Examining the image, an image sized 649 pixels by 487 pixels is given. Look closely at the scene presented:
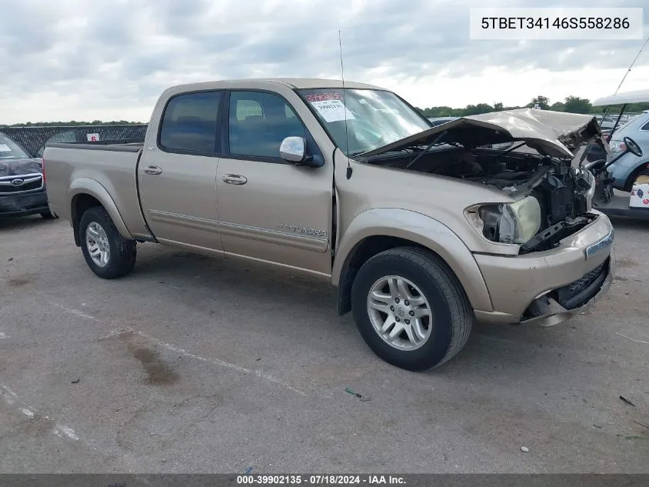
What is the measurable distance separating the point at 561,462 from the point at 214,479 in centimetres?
170

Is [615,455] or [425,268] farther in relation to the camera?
[425,268]

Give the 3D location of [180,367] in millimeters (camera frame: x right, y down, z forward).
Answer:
(-1006, 863, 3930)

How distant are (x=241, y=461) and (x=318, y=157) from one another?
2093 mm

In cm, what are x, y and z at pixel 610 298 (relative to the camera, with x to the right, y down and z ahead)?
(254, 48, 499)

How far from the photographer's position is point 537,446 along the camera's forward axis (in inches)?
114

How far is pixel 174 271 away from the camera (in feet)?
20.5

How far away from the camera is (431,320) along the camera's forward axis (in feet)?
11.5

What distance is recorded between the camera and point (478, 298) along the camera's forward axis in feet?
11.1

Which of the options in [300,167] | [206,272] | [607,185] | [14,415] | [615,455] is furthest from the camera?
[607,185]

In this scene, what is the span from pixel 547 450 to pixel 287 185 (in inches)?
94.5

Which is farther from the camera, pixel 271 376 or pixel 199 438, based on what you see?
pixel 271 376

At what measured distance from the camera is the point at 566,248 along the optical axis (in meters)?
3.41

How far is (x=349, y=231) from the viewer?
3.84 meters

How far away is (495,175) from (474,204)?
104 centimetres

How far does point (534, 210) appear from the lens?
3.63 m

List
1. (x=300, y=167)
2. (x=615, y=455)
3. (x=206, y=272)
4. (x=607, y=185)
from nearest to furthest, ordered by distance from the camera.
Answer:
1. (x=615, y=455)
2. (x=300, y=167)
3. (x=206, y=272)
4. (x=607, y=185)

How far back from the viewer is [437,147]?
4531 mm

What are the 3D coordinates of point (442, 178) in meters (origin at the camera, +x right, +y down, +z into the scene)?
(0.74, -0.40, 3.52)

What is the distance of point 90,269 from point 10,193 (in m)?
3.92

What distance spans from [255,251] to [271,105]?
3.79ft

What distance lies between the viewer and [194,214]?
484 centimetres
